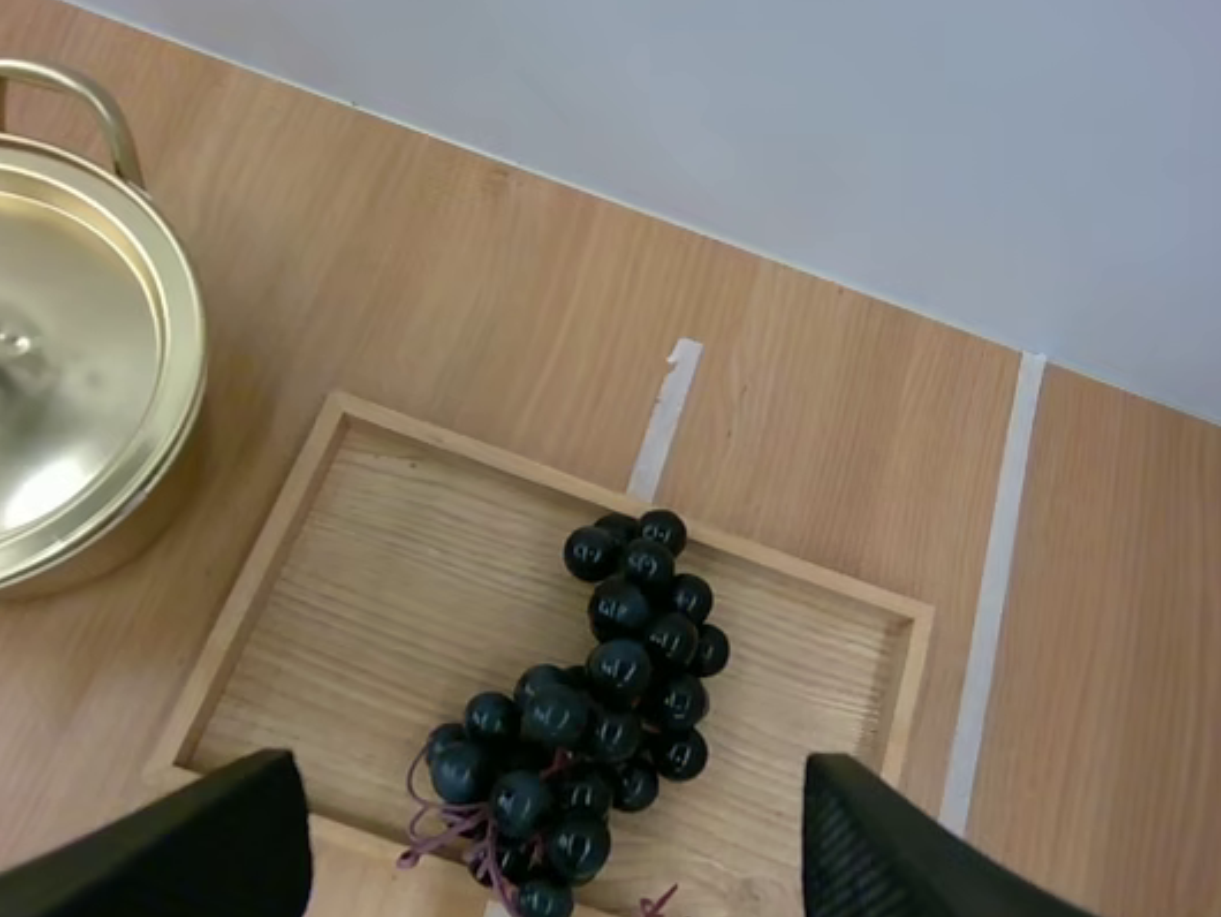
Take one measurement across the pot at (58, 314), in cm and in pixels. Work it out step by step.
Physical span ≈ 17.8 cm
Edges: (58, 67), (58, 588)
Apparent span = 588 - 67 = 521 px
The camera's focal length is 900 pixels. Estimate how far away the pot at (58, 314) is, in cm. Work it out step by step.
Distance from the camera = focal length * physical span / apparent span = 900 * 17.8 / 521 = 30.7 cm
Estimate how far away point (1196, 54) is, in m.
0.285
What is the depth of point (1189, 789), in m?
0.389
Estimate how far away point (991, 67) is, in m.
0.310
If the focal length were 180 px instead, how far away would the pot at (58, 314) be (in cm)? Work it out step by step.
Distance from the camera = focal length * physical span / apparent span = 180 * 17.8 / 521 = 6.1 cm
